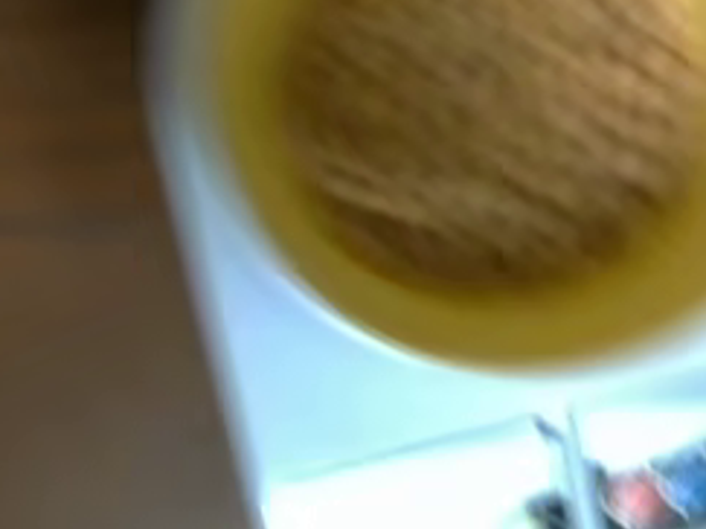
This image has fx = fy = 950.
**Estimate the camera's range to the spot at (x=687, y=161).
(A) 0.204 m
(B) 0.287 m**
A

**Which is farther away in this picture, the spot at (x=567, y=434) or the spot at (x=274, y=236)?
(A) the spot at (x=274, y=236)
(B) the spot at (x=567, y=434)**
B

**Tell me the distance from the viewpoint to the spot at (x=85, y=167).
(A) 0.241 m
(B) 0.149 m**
A

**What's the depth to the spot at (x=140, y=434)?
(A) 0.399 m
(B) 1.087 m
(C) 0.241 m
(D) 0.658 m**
C

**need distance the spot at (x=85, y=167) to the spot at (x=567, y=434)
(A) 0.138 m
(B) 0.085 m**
A

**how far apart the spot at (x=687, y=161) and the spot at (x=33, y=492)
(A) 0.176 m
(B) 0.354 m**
A

